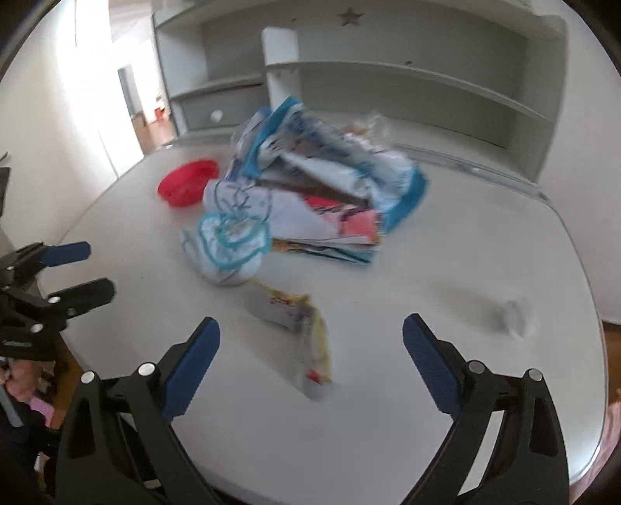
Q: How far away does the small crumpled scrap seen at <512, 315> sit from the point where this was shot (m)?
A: 0.13 m.
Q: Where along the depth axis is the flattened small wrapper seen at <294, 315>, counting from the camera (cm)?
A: About 14 cm from the camera.
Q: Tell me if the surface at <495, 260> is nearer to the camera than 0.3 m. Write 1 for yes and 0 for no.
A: 1
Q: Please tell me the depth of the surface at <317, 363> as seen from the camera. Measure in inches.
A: Its depth is about 4 in.
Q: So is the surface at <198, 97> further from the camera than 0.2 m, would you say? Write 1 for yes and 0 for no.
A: 1
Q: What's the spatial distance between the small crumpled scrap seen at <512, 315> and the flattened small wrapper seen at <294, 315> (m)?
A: Somewhere around 0.17 m.
